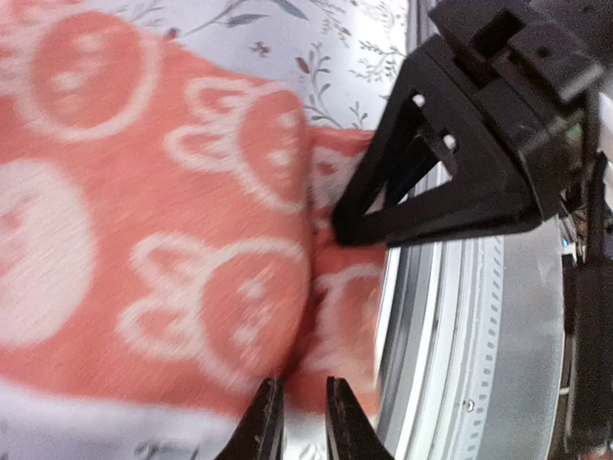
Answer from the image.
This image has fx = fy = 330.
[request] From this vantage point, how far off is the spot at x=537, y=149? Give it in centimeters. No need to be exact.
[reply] Looks like 6 cm.
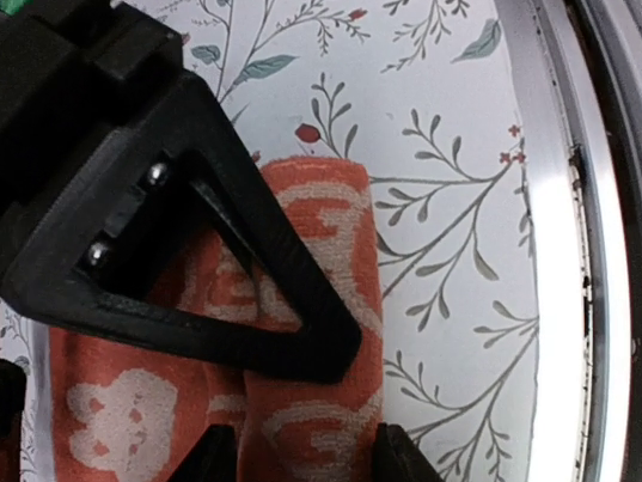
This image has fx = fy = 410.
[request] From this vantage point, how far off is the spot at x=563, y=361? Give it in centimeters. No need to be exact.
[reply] Looks like 10 cm.
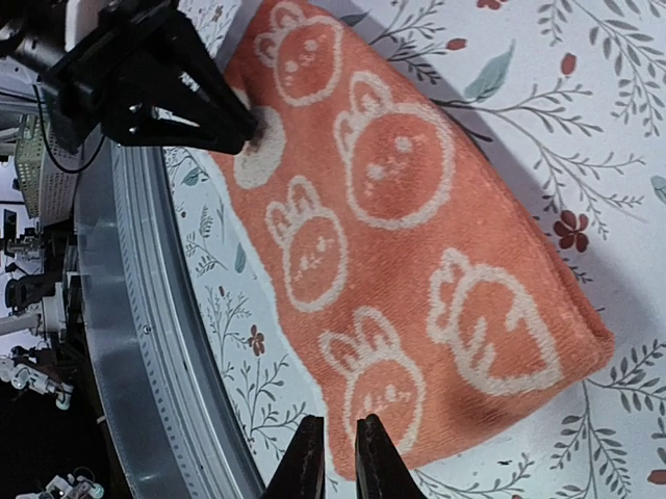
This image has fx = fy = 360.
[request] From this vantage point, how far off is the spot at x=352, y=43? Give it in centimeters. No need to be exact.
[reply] Looks like 15 cm.
